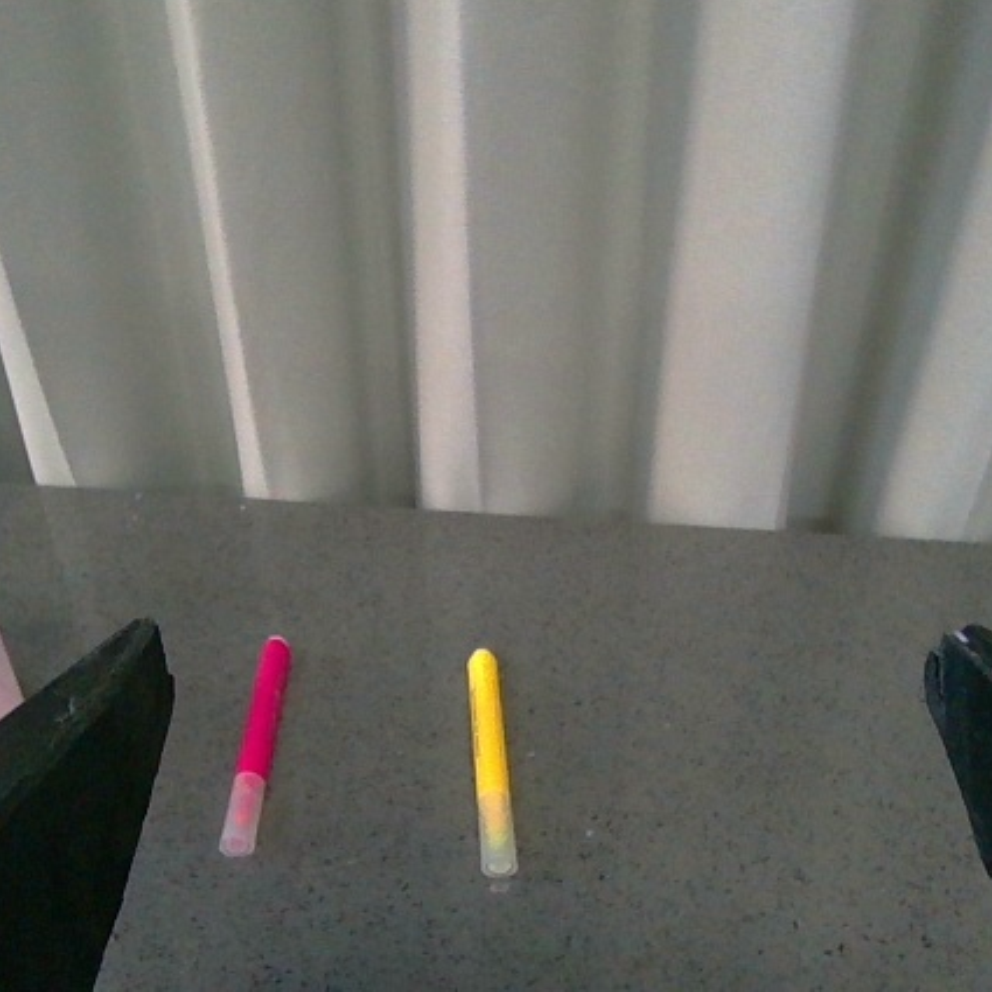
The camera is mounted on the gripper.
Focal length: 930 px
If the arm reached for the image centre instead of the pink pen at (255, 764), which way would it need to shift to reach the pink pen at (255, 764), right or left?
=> left
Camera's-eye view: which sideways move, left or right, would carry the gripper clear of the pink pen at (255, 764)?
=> right
